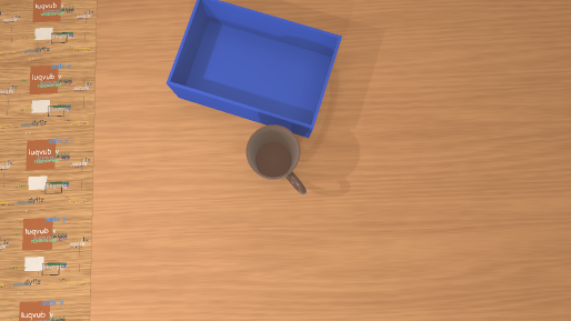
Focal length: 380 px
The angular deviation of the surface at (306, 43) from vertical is 1°.
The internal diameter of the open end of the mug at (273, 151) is 8cm.
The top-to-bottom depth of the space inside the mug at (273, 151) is 10cm.
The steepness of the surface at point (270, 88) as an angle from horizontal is 0°.
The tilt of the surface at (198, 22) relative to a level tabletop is 89°.
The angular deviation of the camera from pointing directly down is 7°.
